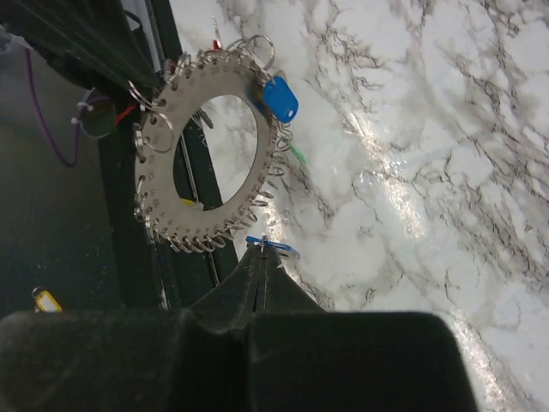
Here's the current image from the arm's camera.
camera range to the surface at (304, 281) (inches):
13.8
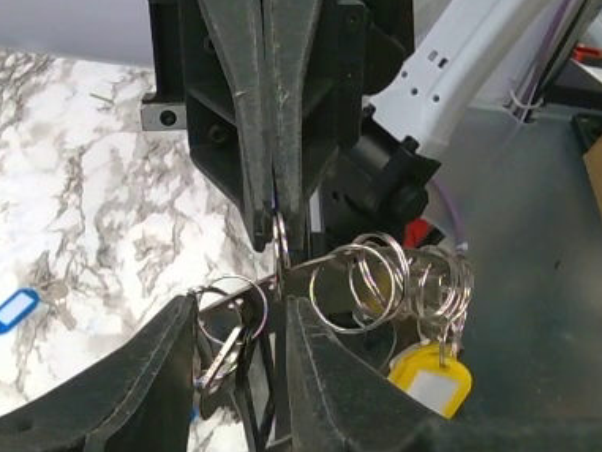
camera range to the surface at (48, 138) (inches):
25.0
